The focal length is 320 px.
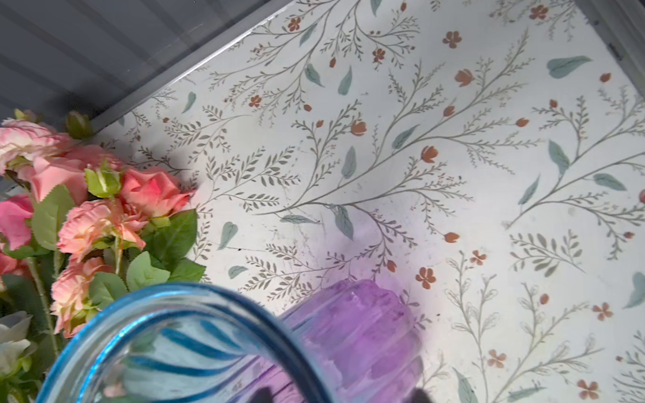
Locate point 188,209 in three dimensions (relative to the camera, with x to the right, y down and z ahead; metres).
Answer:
(-0.151, 0.010, 0.369)

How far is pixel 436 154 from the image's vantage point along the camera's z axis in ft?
0.949

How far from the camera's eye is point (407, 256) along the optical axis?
0.910ft

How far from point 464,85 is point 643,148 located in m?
0.147

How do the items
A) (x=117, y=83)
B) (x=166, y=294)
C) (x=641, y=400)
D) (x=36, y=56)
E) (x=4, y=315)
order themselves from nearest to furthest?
(x=166, y=294)
(x=641, y=400)
(x=4, y=315)
(x=36, y=56)
(x=117, y=83)

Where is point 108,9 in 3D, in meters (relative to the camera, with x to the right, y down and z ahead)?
(-0.230, -0.193, 0.373)

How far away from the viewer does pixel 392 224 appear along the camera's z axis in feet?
0.946

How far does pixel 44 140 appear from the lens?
350mm

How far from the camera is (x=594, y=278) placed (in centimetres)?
22.6

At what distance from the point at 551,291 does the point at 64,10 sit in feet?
1.733

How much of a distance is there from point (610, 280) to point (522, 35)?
20.9 centimetres

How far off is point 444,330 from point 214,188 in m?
0.275

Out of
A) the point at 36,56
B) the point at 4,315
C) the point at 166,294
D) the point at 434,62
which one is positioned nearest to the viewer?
the point at 166,294

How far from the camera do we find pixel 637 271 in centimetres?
21.8

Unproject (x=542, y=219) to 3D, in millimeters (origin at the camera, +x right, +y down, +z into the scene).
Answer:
(180, 14, 247)

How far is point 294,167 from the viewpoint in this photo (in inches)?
13.23

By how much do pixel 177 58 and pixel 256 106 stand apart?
161mm

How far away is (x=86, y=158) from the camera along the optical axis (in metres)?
0.363

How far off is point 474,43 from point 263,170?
0.780 feet

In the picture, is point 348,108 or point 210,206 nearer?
point 348,108

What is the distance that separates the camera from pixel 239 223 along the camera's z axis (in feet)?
1.128

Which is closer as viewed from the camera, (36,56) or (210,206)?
(210,206)

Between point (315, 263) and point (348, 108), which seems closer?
point (315, 263)
